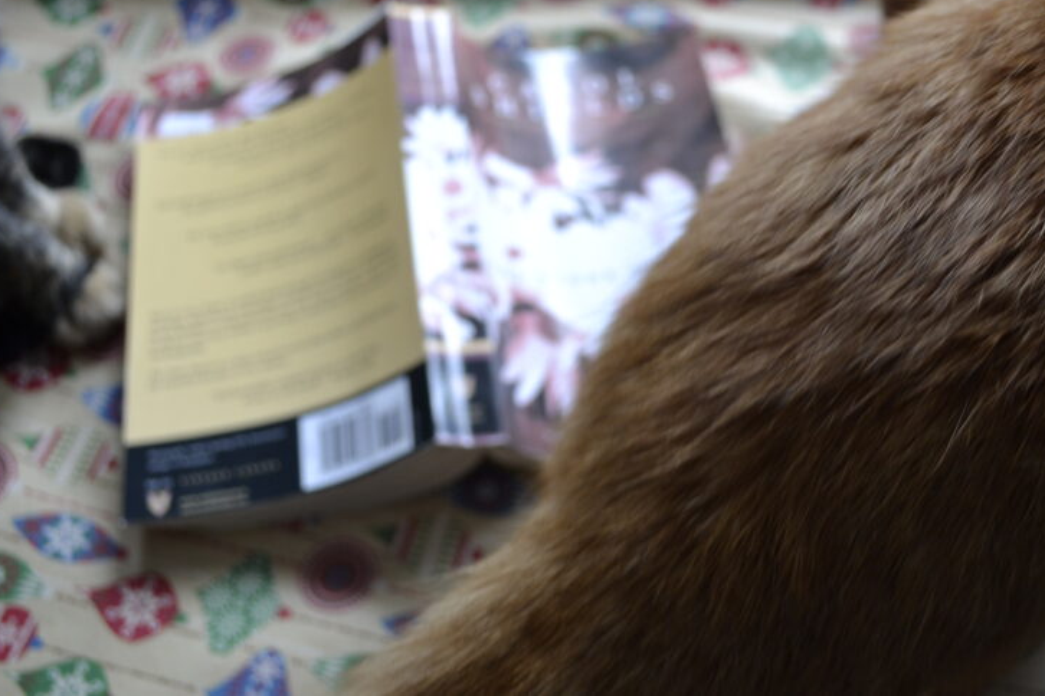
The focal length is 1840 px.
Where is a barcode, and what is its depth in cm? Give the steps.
Location: (356, 436)
Opposite edges: (300, 468), (408, 403)
Size in the image = sqrt((408 - 300)^2 + (468 - 403)^2) = 126 px
True size ≈ 4.6 cm
Depth = focal length * true size / size in the image = 1840 * 4.6 / 126 = 67.2 cm
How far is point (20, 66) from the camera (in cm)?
78.5
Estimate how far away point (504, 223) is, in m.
0.723
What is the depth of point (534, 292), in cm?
70.9
